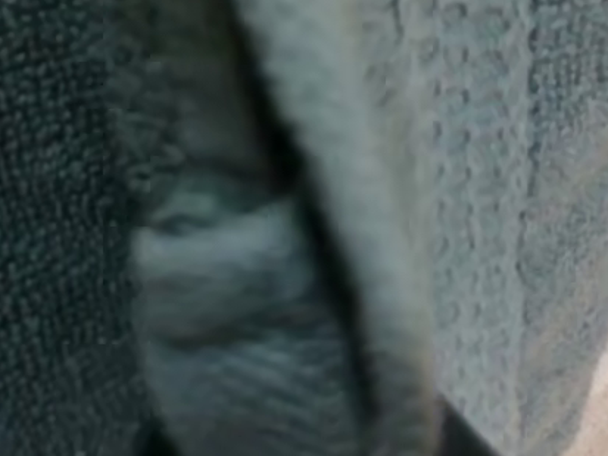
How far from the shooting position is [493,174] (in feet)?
0.561

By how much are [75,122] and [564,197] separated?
0.122 m

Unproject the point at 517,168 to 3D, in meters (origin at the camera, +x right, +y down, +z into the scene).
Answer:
(0.041, -0.012, 0.177)

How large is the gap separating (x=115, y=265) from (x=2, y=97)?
25 millimetres

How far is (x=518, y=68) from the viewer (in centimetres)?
16.5

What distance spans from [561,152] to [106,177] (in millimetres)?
110

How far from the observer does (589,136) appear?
19.3cm

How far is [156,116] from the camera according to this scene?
10.5 centimetres

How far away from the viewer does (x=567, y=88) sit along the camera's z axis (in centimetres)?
18.1

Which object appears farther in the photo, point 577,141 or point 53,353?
point 577,141

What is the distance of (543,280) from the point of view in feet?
0.653

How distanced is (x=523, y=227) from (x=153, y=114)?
103mm

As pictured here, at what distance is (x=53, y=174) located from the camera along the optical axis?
0.104 meters

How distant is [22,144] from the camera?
100 mm

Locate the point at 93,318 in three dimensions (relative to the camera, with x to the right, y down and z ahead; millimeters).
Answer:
(-26, 11, 111)

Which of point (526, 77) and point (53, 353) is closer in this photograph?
point (53, 353)

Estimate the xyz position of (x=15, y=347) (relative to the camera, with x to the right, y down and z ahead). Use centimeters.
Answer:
(-3.5, 1.4, 10.6)

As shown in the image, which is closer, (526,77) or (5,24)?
(5,24)

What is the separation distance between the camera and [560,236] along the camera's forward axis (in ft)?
0.651

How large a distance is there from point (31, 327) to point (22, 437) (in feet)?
0.046
